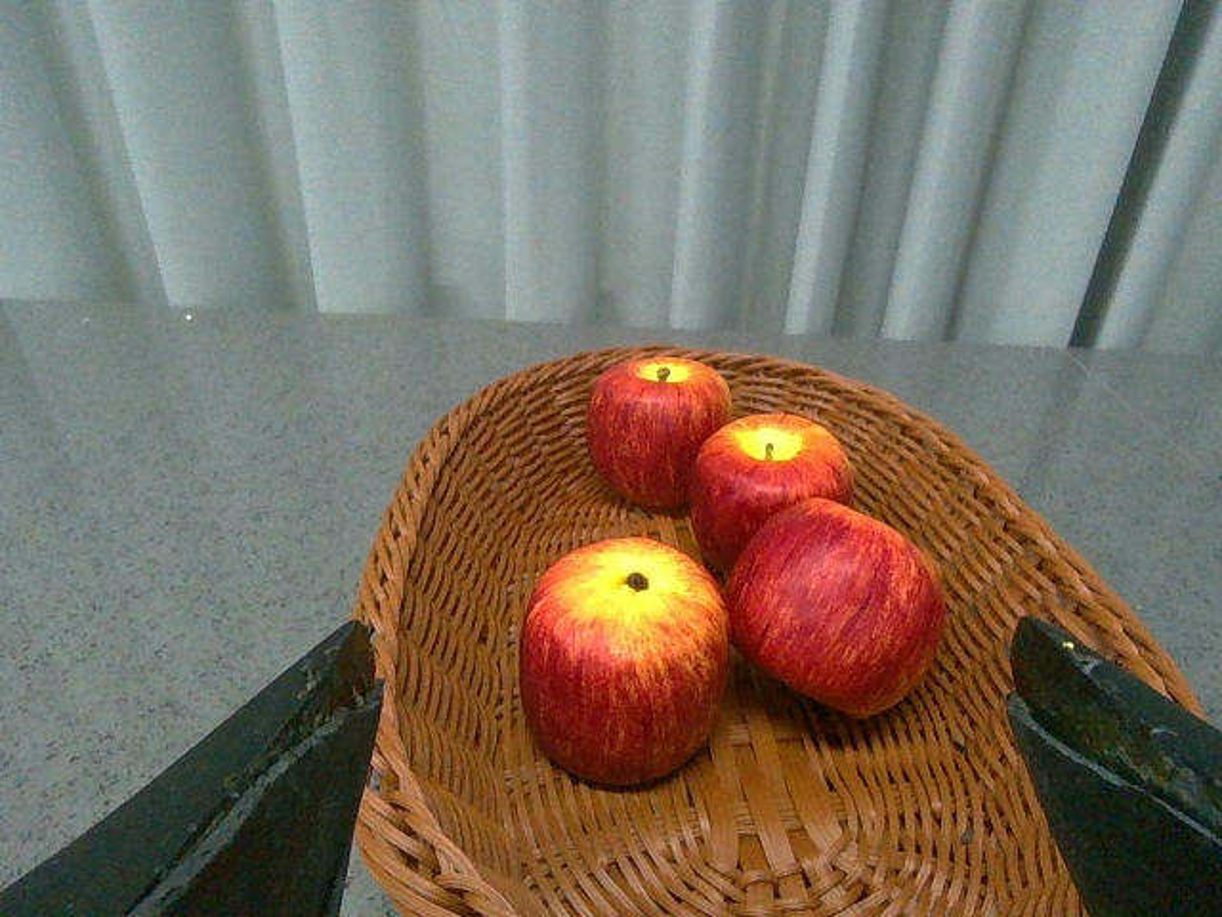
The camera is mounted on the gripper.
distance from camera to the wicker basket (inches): 9
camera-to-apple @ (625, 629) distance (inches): 9
